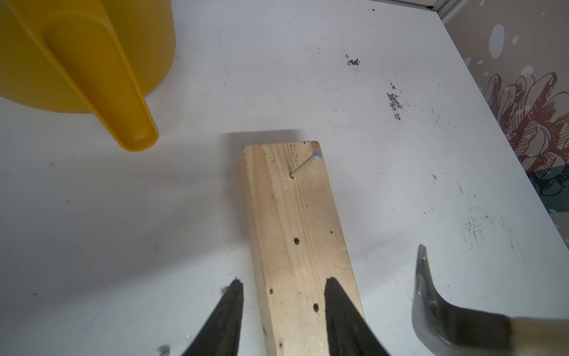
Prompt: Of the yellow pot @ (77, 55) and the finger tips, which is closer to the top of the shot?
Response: The yellow pot @ (77, 55).

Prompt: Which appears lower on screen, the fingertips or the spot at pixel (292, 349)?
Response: The spot at pixel (292, 349).

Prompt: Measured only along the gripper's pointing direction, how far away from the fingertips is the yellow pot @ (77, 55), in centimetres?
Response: Roughly 4.2 cm.

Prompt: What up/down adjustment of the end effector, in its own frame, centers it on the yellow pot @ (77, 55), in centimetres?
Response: Up 9.2 cm.

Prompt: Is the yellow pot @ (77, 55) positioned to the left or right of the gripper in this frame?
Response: Left!

